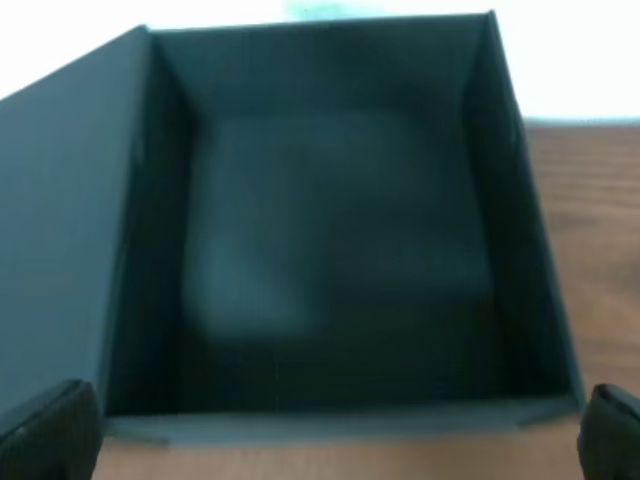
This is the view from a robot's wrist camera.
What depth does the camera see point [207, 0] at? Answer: roughly 295mm
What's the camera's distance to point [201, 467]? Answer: roughly 263mm
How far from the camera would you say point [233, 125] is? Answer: roughly 342mm
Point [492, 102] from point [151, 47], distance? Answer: roughly 186mm
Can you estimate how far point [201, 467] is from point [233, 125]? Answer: roughly 203mm
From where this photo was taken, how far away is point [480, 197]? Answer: roughly 305mm
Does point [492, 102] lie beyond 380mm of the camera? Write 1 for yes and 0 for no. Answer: 0
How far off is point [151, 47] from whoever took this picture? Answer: roughly 283mm
